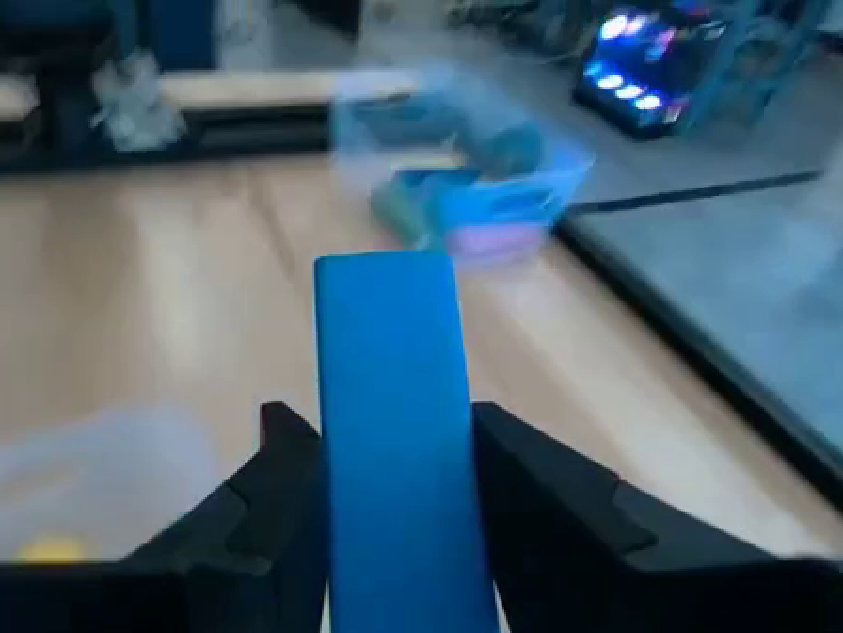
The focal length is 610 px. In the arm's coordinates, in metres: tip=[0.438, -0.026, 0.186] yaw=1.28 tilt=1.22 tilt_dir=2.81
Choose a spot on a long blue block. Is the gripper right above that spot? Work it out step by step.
Long blue block: pixel (388, 407)
Where the gripper would land: (401, 439)
Offset right in the image ≈ -0.005 m
Offset up in the image ≈ -0.007 m (measured parallel to the ground, though from here the point appears above the landing spot)
Image right, in the arm's axes = (cos(yaw), sin(yaw)) = (cos(1.28), sin(1.28)) = (0.287, 0.958)
Image up, in the arm's axes = (-sin(yaw), cos(yaw)) = (-0.958, 0.287)
Move = offset right × image right + offset up × image up = -0.005 × (0.287, 0.958) + (-0.007) × (-0.958, 0.287) = (0.005, -0.007) m
Target = tip + move = (0.438, -0.026) + (0.005, -0.007) = (0.443, -0.033) m
Length of the move = √(0.005² + (-0.007)²) = 0.009 m
Lined up (within 0.02 m)? 0.009 < 0.02, so yes
